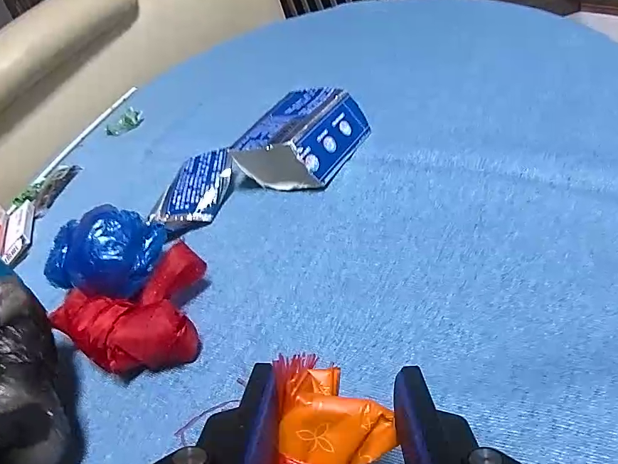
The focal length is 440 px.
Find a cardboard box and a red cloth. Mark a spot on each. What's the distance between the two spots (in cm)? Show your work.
Cardboard box: at (298, 144), depth ≈ 28.8 cm
Red cloth: at (129, 337), depth ≈ 21.8 cm
Gap across the image ≈ 14.9 cm
Depth gap = 28.8 − 21.8 = 7.0 cm
Total distance = √(gap across the image² + depth gap²) = √(14.9² + 7.0²) = 16.5 cm
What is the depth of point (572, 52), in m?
0.348
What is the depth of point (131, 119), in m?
0.546
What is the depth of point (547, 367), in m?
0.170
